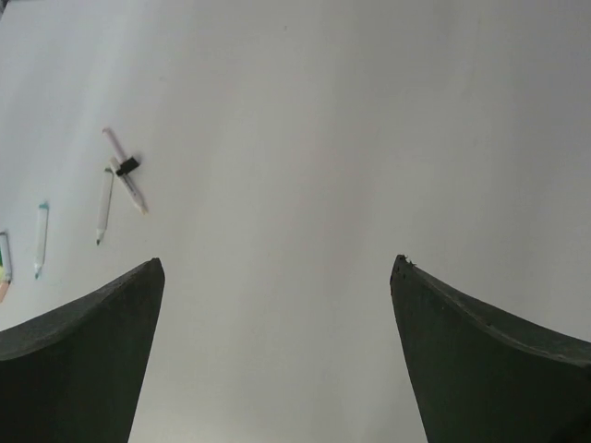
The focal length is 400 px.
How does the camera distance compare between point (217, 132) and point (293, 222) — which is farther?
point (217, 132)

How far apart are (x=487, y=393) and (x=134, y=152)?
0.573 metres

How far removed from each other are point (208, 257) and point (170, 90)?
0.269 m

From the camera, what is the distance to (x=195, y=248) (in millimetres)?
496

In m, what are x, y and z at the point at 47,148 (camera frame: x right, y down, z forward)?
(-0.401, -0.119, 0.624)

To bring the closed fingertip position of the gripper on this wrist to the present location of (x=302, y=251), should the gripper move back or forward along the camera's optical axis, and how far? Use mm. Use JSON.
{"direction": "forward", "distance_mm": 307}

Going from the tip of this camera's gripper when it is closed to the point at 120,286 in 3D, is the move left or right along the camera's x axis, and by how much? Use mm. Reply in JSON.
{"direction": "left", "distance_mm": 42}

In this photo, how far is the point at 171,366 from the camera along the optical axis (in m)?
0.460

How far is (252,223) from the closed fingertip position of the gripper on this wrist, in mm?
338

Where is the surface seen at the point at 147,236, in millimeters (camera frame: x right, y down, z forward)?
(-197, 20, 521)

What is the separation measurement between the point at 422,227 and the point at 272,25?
358 millimetres

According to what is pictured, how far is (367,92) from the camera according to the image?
0.490m

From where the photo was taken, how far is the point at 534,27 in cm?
45.6

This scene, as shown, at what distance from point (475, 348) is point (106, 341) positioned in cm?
8.6

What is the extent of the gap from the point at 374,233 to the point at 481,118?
0.172 meters

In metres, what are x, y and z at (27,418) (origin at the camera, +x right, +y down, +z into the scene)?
(-0.047, 0.034, 0.067)

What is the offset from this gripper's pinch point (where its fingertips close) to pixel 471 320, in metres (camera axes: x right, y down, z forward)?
(0.047, 0.005, -0.059)

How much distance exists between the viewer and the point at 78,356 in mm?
84

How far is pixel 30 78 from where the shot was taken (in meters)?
0.688

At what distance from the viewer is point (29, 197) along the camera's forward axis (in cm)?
60.3

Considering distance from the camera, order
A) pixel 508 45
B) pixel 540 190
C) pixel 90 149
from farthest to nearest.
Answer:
pixel 90 149 → pixel 508 45 → pixel 540 190

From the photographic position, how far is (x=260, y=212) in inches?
19.08

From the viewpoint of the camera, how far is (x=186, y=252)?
0.498 meters

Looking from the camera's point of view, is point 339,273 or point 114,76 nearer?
point 339,273

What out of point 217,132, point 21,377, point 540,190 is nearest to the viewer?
point 21,377

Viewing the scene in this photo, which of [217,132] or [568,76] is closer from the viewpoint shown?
[568,76]

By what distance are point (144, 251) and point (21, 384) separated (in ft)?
1.563
